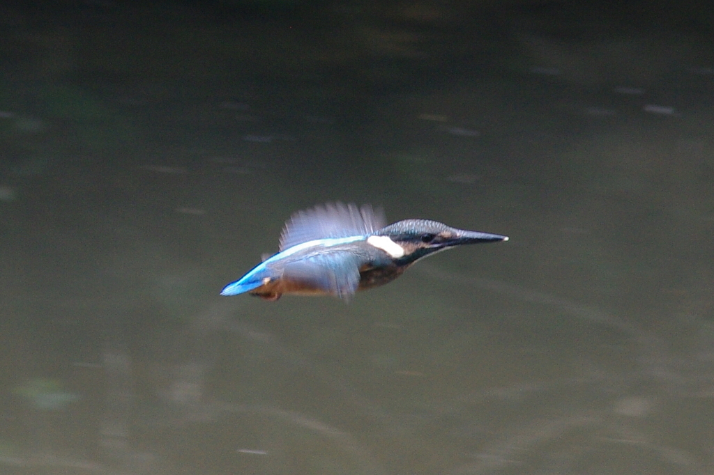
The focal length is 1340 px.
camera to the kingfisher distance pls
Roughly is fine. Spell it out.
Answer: Seventy-five centimetres
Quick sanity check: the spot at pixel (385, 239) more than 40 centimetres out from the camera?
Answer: Yes
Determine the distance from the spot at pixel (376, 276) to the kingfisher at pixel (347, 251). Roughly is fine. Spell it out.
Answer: Two centimetres
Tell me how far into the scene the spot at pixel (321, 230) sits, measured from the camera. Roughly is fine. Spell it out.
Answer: Eighty-six centimetres
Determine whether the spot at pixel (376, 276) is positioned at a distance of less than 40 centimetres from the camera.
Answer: No
